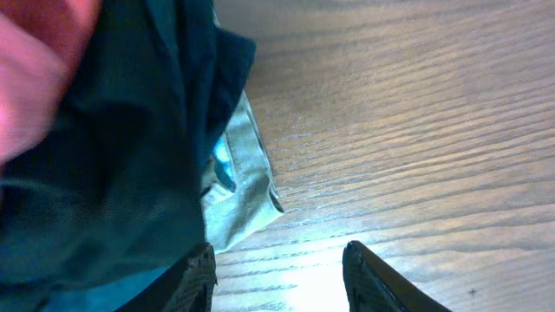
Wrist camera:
Operator: Along the approach vector, what's the offset from the TCP to the dark cloth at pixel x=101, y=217?
Robot: 2.4 cm
Operator: sideways move needed to align with the dark cloth?
Robot: left: 7.5 cm
